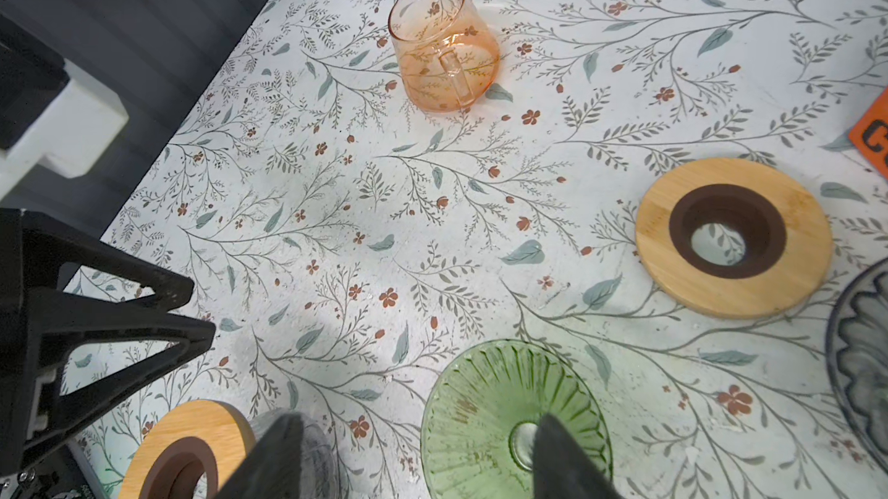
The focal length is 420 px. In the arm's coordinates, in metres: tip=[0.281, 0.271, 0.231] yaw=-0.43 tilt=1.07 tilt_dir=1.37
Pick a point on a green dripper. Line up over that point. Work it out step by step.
Green dripper: pixel (488, 454)
Spot straight below the gripper: (544, 461)
Offset right in the picture ~ -0.029 m
Offset up in the picture ~ 0.003 m
Picture right, in the arm's axes = (cos(yaw), sin(yaw)) = (cos(-0.43), sin(-0.43)) = (0.909, -0.417)
Picture up, in the arm's axes = (-sin(yaw), cos(yaw)) = (0.417, 0.909)
Move = offset right * picture right + offset up * picture up = -0.029 * (0.909, -0.417) + 0.003 * (0.417, 0.909) = (-0.025, 0.015) m
Goal = tip + move = (0.281, 0.271) + (-0.025, 0.015) = (0.256, 0.286) m
Length of the move = sqrt((-0.025)**2 + 0.015**2) = 0.029 m
Lined up to begin with (within 0.02 m)? 0.029 >= 0.02, so no
